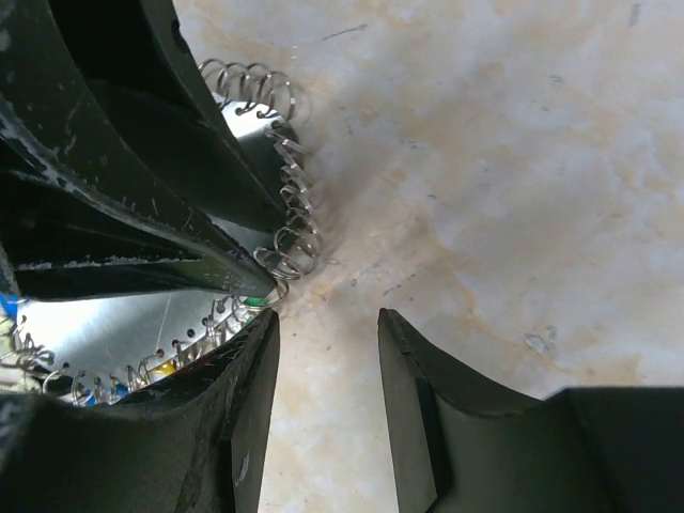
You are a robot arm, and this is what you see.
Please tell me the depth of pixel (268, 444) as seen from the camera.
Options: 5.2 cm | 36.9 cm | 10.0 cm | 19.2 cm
19.2 cm
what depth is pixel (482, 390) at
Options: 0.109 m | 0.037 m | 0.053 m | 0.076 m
0.076 m
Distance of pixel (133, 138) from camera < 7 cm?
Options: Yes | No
No
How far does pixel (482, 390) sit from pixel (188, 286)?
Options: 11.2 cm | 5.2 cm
11.2 cm
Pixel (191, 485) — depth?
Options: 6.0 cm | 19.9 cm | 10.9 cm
6.0 cm
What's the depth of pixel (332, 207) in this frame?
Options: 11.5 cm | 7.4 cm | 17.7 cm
17.7 cm
